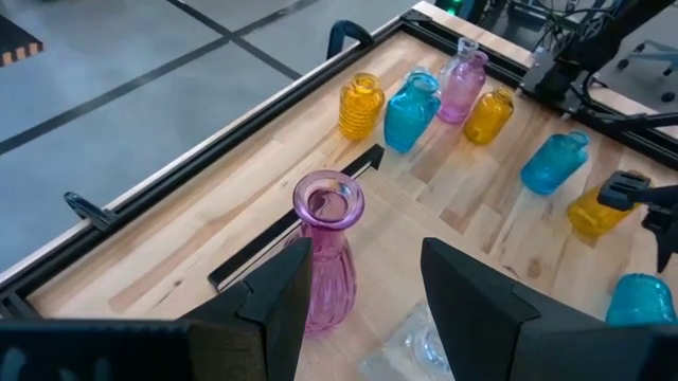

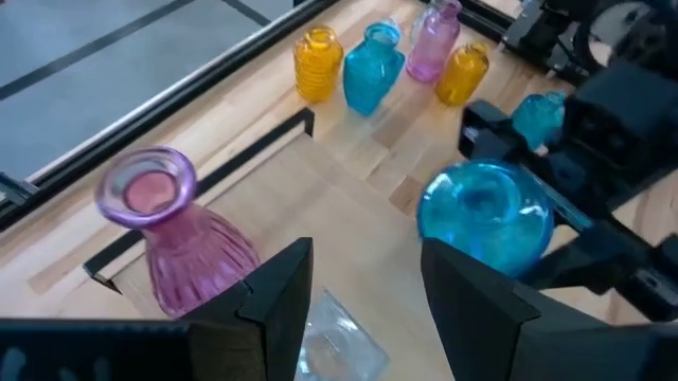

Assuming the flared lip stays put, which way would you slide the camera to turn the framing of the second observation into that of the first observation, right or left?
left
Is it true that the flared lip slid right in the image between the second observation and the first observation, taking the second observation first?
yes
